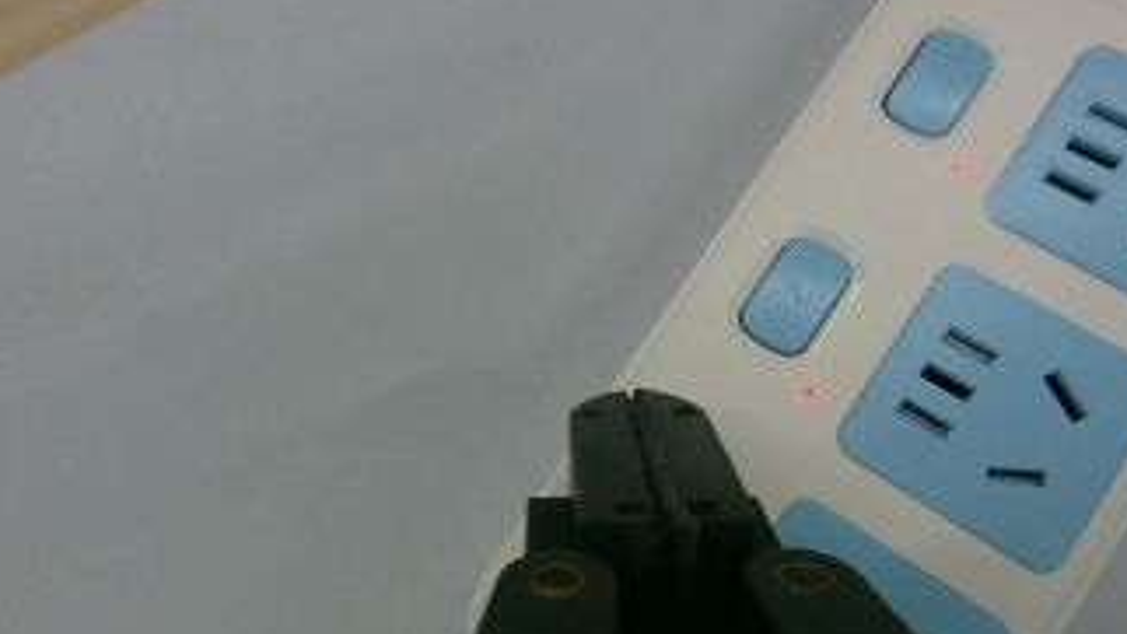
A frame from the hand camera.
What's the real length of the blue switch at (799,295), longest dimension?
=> 0.7 inches
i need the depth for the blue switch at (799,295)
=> 4.5 inches
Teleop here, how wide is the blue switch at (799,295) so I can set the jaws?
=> 0.5 inches
